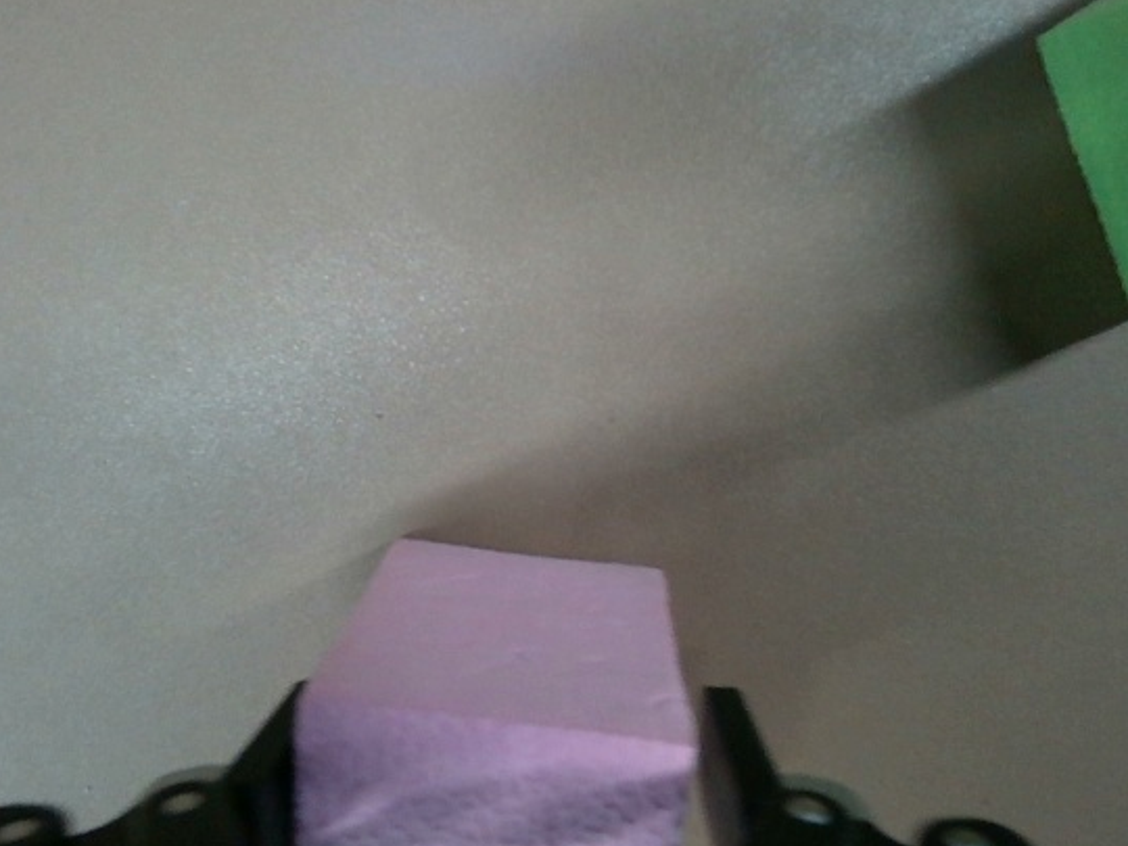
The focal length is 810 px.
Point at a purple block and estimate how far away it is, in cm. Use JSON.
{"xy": [500, 755], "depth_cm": 11.9}
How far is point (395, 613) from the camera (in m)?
0.144
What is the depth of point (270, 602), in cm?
18.6
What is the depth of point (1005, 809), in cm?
18.9
